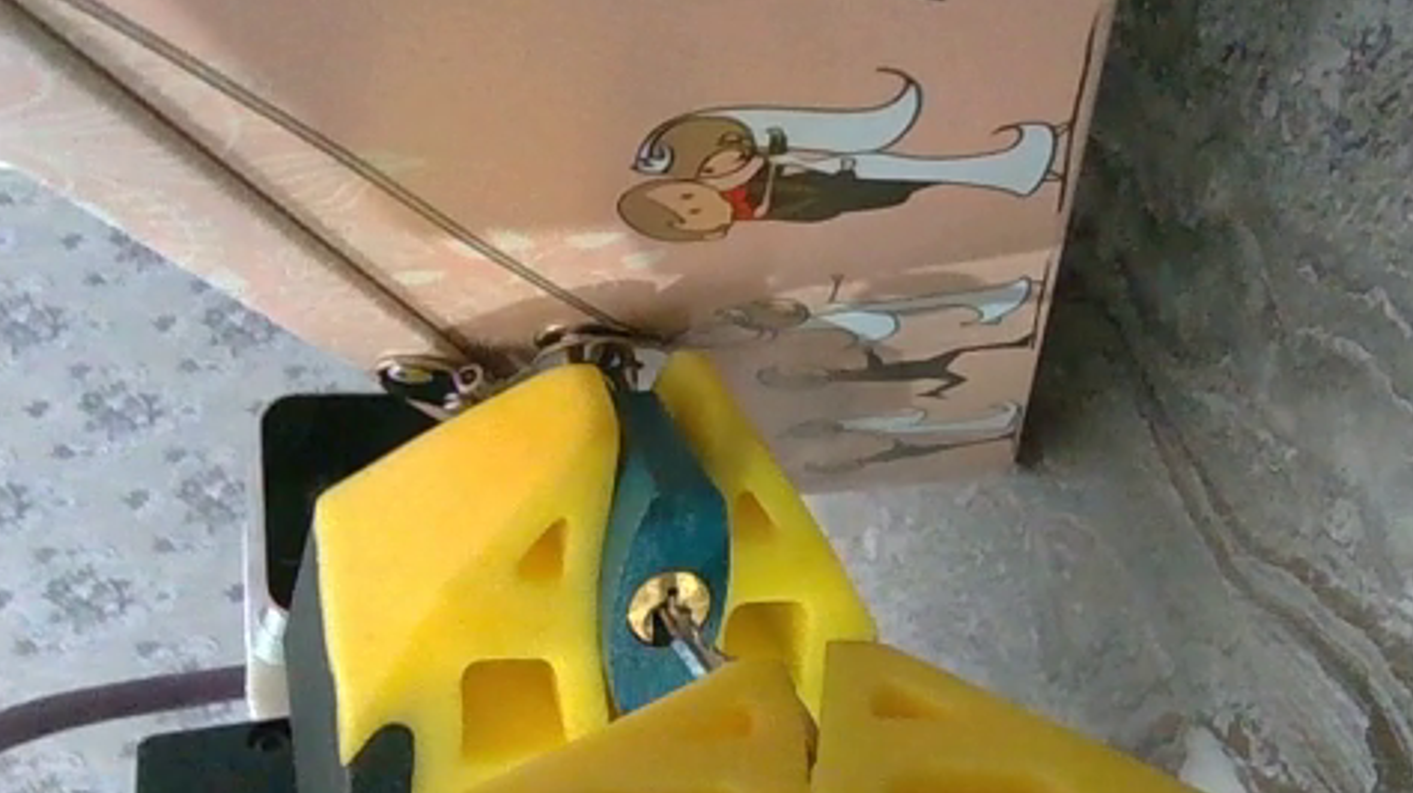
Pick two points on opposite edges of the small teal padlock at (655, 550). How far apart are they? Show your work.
True size ≈ 1.2 cm
Opposite edges: (603, 550), (728, 550)
Apparent size = 728 - 603 = 125 px
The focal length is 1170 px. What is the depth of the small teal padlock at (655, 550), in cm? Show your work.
Distance = focal length × true size / apparent size = 1170 × 1.2 / 125 = 11.2 cm
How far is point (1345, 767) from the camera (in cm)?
14.5
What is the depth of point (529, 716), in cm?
11.4
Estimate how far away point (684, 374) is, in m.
0.126
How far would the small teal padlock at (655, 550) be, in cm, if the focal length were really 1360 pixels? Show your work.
Distance = focal length × true size / apparent size = 1360 × 1.2 / 125 = 13.1 cm
